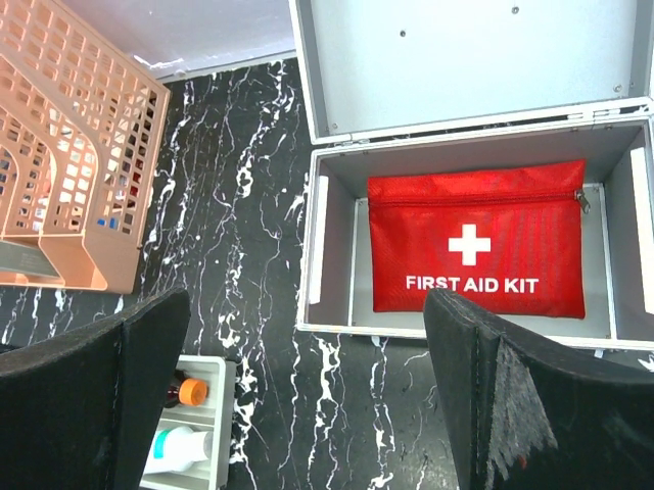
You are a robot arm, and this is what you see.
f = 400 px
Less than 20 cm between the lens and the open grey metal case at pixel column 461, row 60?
No.

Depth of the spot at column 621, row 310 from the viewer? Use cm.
It's about 32.0 cm away.

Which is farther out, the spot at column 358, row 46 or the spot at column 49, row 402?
I'd go with the spot at column 358, row 46.

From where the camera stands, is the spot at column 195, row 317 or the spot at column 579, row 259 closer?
The nearer one is the spot at column 579, row 259.

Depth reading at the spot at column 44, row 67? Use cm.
Close to 46.1 cm.

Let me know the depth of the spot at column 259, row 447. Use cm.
The spot at column 259, row 447 sits about 43.8 cm away.

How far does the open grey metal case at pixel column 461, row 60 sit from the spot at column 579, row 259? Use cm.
19.4 cm

